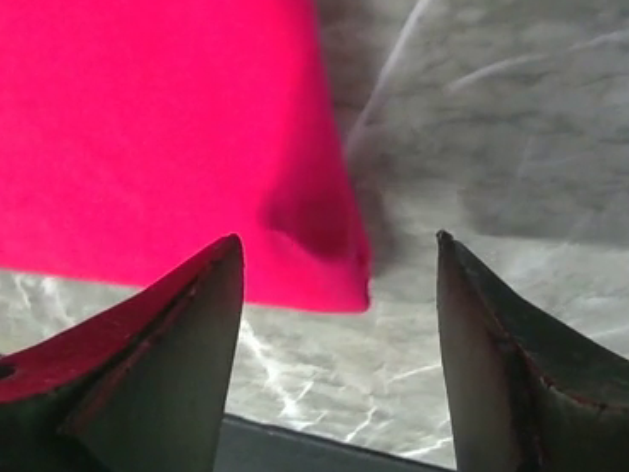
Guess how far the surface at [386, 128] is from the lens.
It's roughly 14.1 cm from the lens.
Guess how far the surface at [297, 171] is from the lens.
It's roughly 14.8 cm from the lens.
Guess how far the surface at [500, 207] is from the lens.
It's roughly 14.8 cm from the lens.
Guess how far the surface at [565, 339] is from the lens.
It's roughly 8.9 cm from the lens.
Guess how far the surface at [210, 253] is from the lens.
It's roughly 13.7 cm from the lens.
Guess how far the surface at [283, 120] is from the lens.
It's roughly 13.9 cm from the lens.
